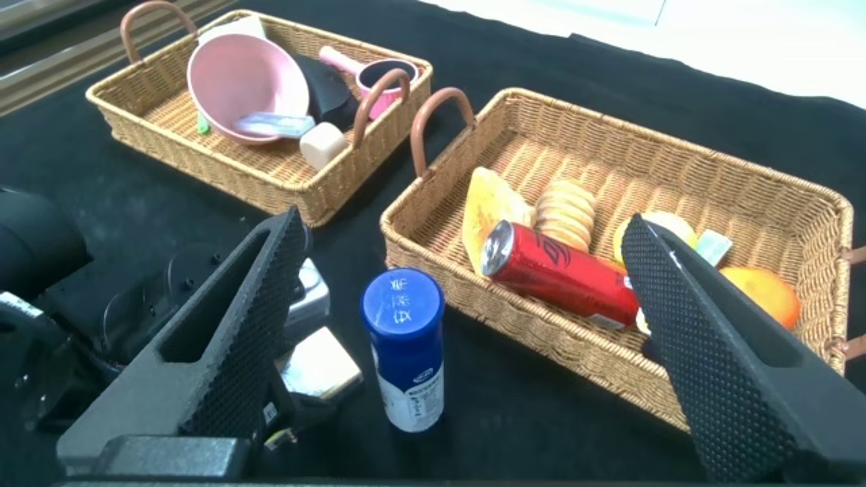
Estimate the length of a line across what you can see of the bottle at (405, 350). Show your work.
Real size ≈ 4.5 cm
Edge pixels: (372, 350), (443, 350)
Apparent size = 443 - 372 = 71 px
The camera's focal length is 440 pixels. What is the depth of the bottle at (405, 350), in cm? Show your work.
Distance from the camera = focal length * real size / apparent size = 440 * 4.5 / 71 = 27.9 cm
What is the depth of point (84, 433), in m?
0.068
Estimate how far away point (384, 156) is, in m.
0.592
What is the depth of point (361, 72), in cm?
61.0
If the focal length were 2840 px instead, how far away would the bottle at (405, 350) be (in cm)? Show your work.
Distance from the camera = focal length * real size / apparent size = 2840 * 4.5 / 71 = 180.0 cm
